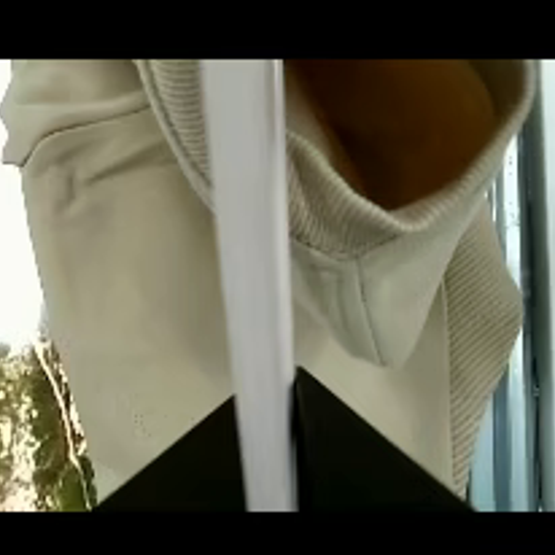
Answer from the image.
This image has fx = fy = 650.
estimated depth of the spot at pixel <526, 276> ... 13.0 inches
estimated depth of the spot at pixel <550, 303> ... 12.8 inches
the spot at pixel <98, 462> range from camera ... 11.0 inches
